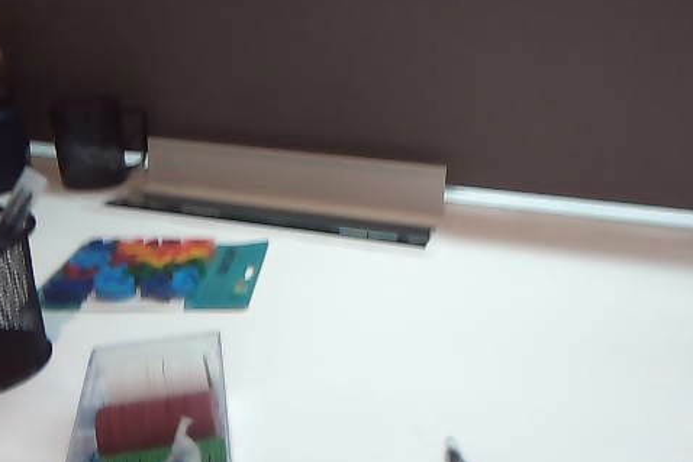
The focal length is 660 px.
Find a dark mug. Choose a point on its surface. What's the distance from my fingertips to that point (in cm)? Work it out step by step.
Where the fingertips would meet: pixel (317, 458), depth ≈ 9.6 cm
Dark mug: pixel (89, 125), depth ≈ 76.6 cm
Forward = object depth − fingertip depth = 76.6 − 9.6 = 67.0 cm
Right of the fingertips ≈ -32.7 cm
Down from the fingertips ≈ -12.6 cm
Total distance = √(forward² + right² + down²) = √(67.0² + (-32.7)² + (-12.6)²) = 75.6 cm
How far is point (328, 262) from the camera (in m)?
0.61
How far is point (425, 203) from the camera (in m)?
0.72
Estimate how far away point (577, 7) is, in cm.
64.3
